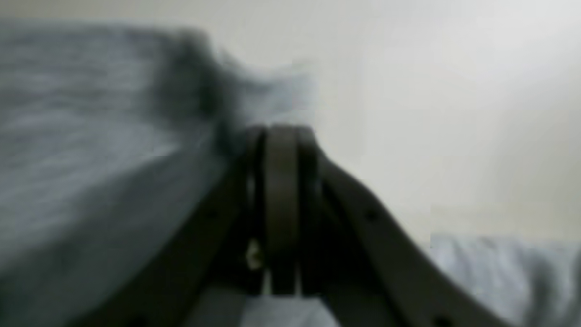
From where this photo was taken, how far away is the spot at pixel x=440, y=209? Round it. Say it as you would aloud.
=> six inches
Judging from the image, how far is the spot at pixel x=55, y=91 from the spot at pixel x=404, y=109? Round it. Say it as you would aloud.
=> four inches
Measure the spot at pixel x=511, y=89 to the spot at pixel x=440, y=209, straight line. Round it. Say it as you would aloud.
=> two inches
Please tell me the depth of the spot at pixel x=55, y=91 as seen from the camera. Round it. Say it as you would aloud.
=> five inches
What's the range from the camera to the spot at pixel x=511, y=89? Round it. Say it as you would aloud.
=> six inches
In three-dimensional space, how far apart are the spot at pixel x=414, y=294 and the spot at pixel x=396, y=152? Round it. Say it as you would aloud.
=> three inches
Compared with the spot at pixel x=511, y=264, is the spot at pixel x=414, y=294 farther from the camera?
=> no
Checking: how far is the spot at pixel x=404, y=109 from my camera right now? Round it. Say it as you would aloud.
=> five inches
